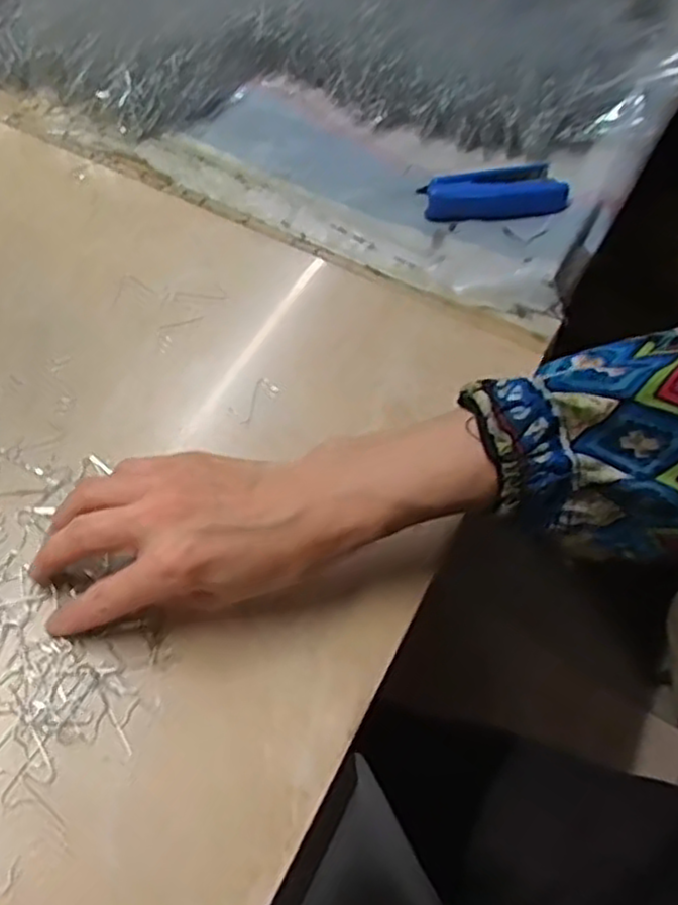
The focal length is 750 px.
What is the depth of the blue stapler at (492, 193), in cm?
55.5
